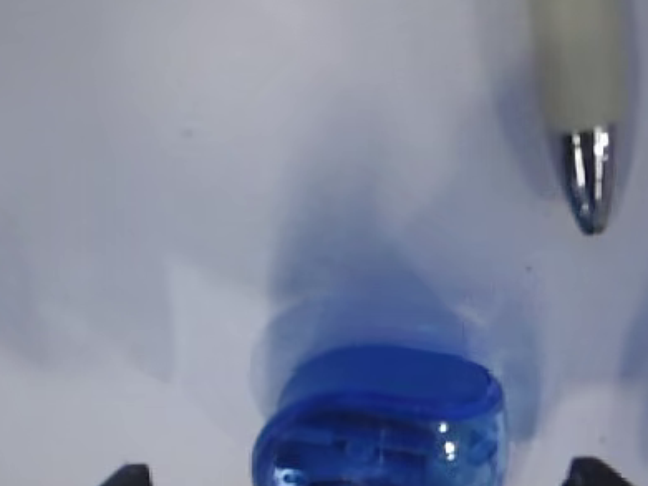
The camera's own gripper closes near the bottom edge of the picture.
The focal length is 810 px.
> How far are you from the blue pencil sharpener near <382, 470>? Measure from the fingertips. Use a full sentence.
Right now, the blue pencil sharpener near <382, 470> is 7 mm from the gripper tips.
